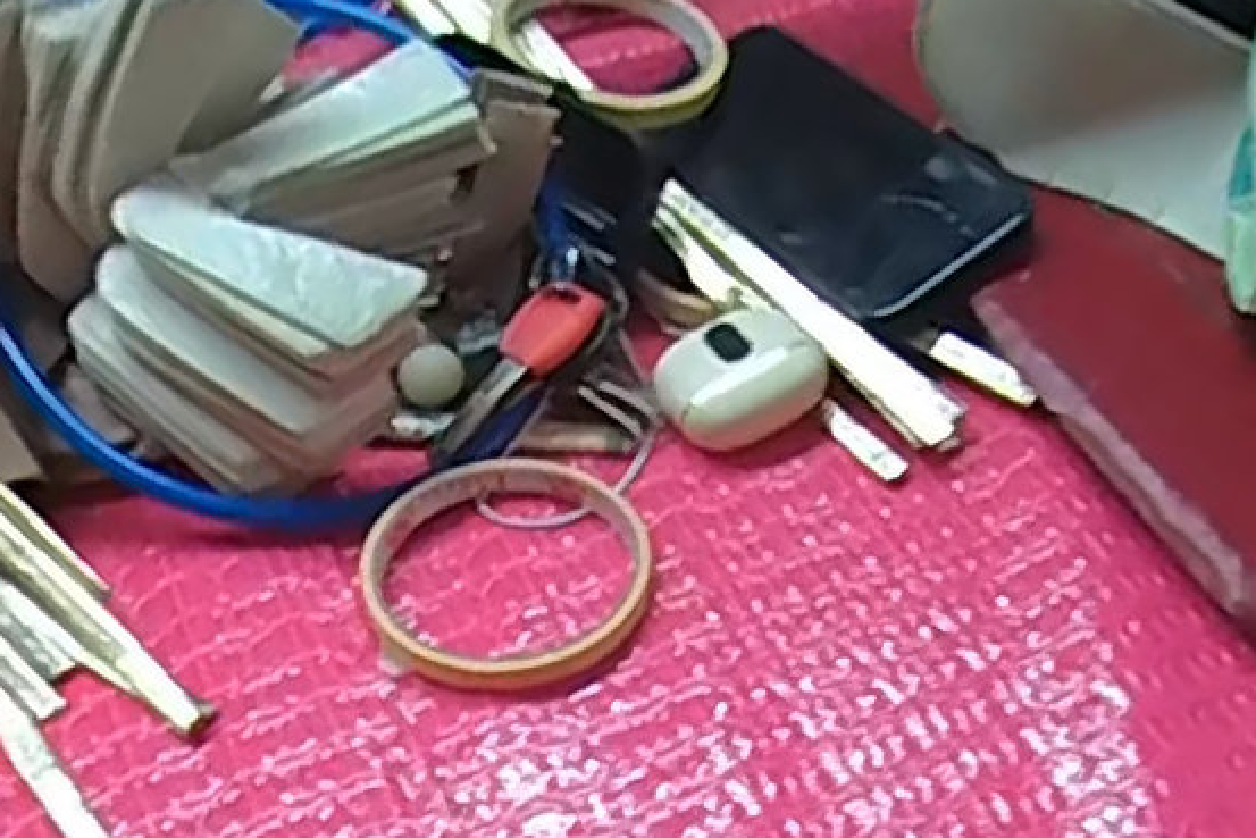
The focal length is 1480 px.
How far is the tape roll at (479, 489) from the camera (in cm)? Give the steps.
Edges: (358, 573), (657, 573)
True size ≈ 9.0 cm
Size in pixels = 657 - 358 = 299 px
Distance = focal length × true size / size in pixels = 1480 × 9.0 / 299 = 44.5 cm
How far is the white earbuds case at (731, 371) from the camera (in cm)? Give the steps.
Edges: (665, 417), (813, 340)
True size ≈ 5.5 cm
Size in pixels = √((813 - 665)² + (417 - 340)²) = 167 px
Distance = focal length × true size / size in pixels = 1480 × 5.5 / 167 = 48.7 cm
